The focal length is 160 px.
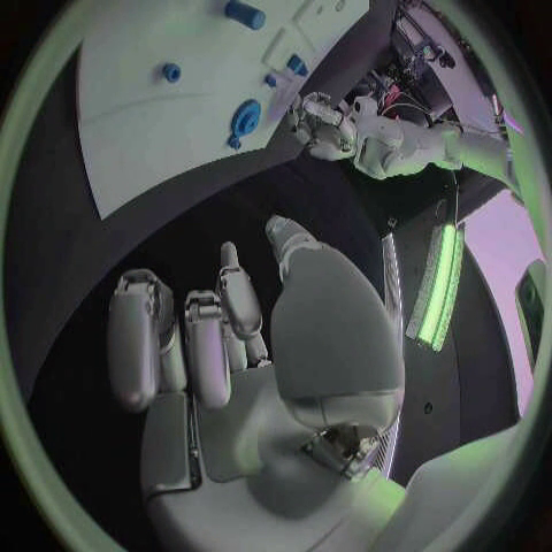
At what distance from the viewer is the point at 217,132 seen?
19.9 cm

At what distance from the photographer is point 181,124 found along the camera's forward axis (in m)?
0.134

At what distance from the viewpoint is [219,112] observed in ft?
0.543

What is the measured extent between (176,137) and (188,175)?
0.298ft

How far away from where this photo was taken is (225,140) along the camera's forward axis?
9.07 inches

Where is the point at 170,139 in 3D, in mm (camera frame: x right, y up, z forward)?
(-125, 135, 138)

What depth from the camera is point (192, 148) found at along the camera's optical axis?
18.3 cm

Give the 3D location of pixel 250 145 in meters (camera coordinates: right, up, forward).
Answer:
(-0.051, 0.244, 0.311)

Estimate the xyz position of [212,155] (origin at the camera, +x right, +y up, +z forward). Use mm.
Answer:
(-107, 172, 233)

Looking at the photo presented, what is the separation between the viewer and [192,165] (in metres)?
0.210

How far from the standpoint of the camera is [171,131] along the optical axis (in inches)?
5.15

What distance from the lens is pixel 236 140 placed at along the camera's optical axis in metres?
0.234

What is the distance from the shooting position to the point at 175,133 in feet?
0.451
